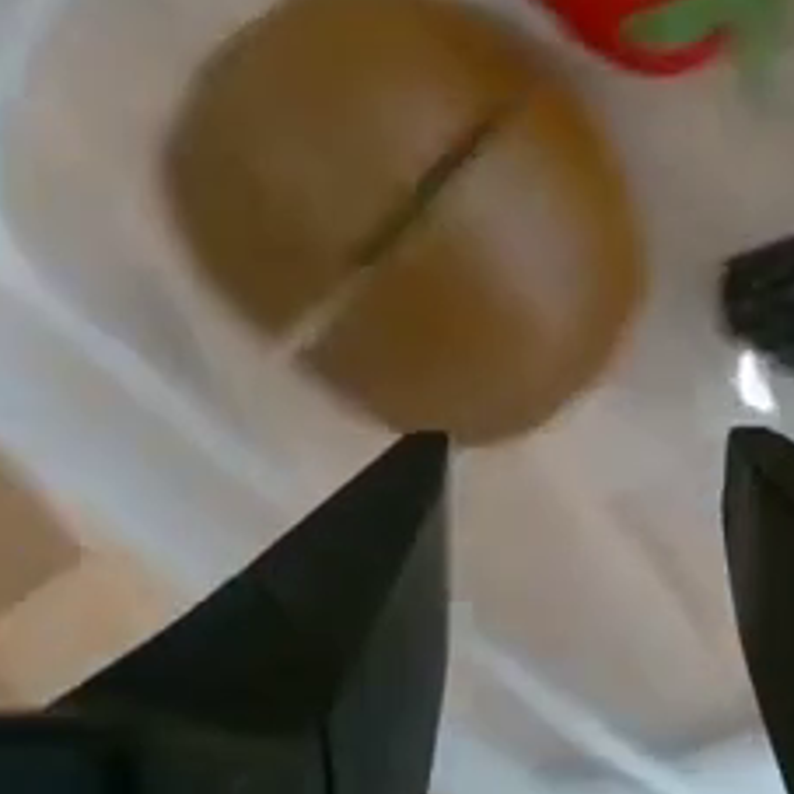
Edge to edge, how wide is the brown ball? Round it. Reply in plain English.
The real width of the brown ball is roughly 6 centimetres.
